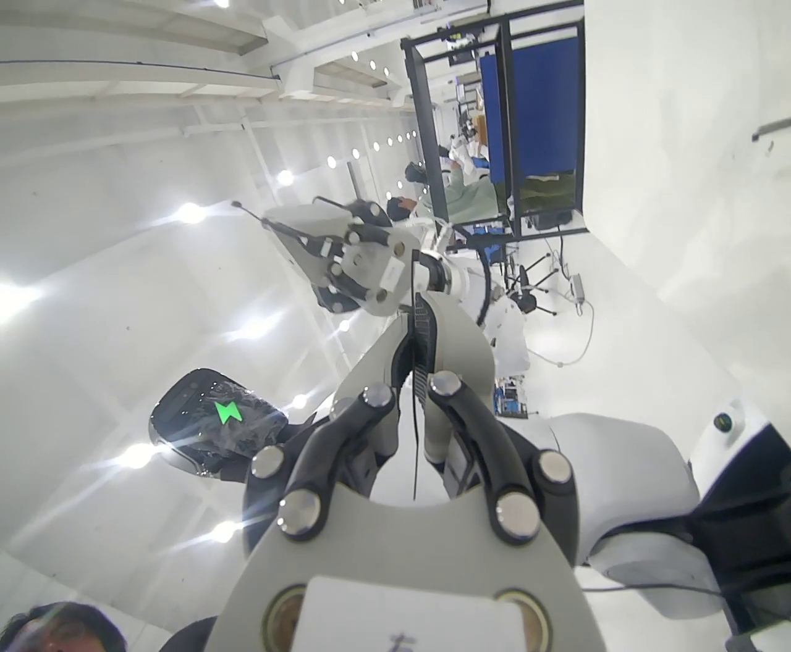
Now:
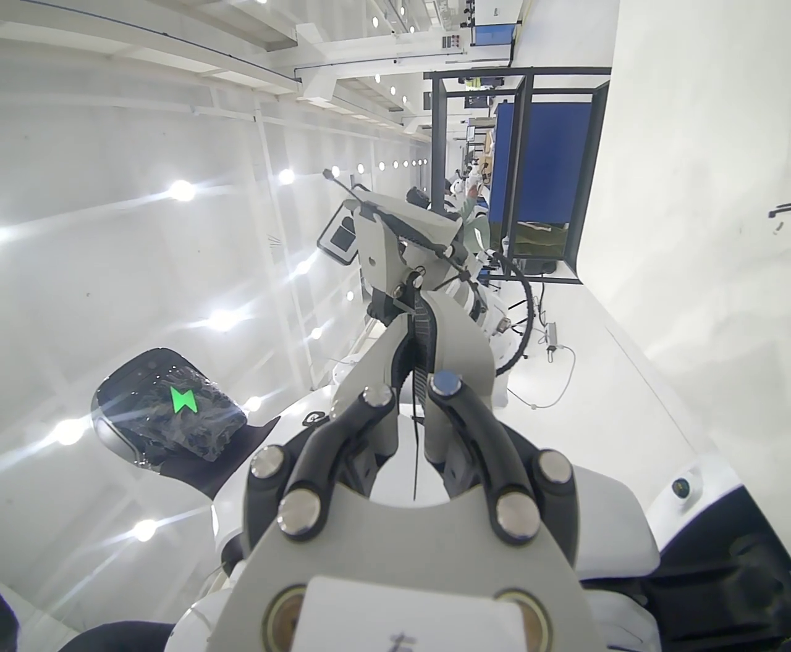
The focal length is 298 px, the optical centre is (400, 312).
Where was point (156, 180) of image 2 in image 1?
[162, 206]
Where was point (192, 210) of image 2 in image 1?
[204, 230]
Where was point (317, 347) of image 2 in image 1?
[348, 339]
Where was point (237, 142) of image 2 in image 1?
[231, 154]
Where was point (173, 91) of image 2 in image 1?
[160, 118]
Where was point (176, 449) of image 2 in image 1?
[231, 456]
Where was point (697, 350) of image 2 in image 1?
[706, 287]
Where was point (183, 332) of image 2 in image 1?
[222, 347]
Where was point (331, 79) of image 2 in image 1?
[308, 68]
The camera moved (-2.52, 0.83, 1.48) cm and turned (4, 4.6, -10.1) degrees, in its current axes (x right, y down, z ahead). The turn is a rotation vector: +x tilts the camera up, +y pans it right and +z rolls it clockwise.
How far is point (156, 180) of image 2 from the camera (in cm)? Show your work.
In image 1: (162, 206)
Lens distortion: too large to triangulate
Depth by eye ≈ 325.1 cm
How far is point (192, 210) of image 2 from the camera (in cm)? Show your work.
In image 1: (204, 230)
Lens distortion: too large to triangulate
Depth by eye ≈ 360.8 cm
